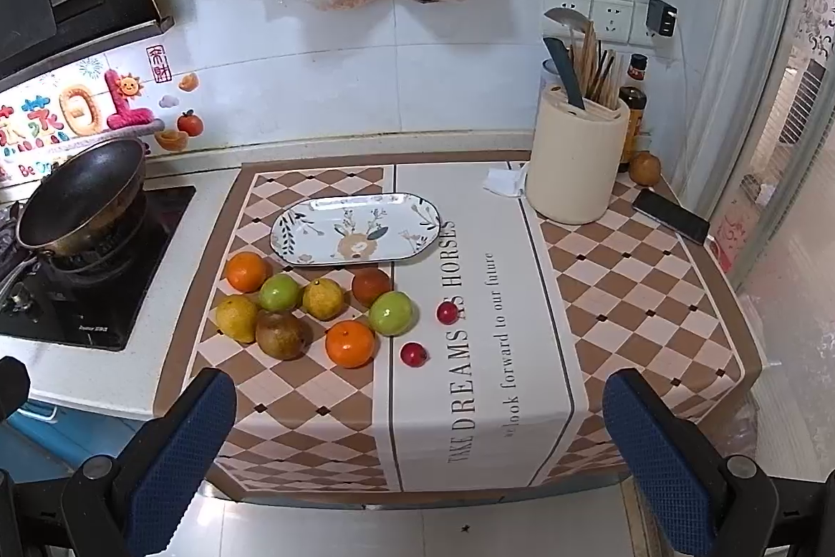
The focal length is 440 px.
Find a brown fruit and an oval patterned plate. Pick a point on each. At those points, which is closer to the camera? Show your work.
Brown fruit: at (280, 335), depth ≈ 52.5 cm
Oval patterned plate: at (364, 228), depth ≈ 71.8 cm
Comparison: 52.5 < 71.8
Closer: brown fruit
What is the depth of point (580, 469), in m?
0.642
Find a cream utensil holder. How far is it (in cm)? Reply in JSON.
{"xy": [578, 147], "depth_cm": 62.2}
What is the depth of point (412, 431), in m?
0.495
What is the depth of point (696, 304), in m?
0.589
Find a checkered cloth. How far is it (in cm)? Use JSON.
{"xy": [638, 306], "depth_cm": 59.5}
